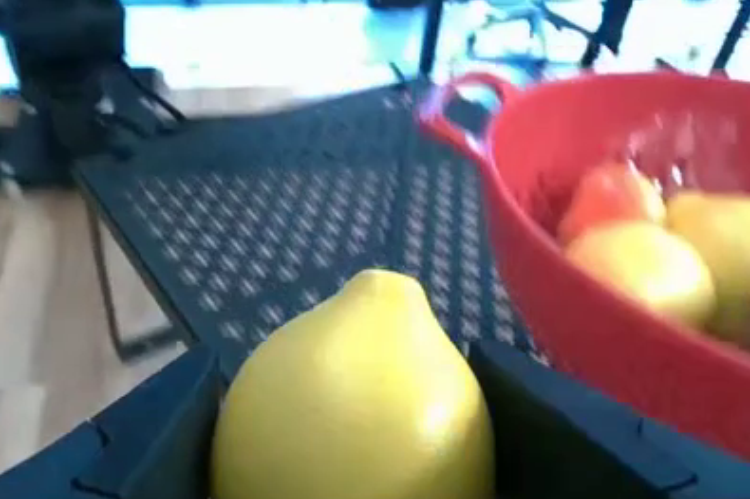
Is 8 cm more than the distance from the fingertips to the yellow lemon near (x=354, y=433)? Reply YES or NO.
YES.

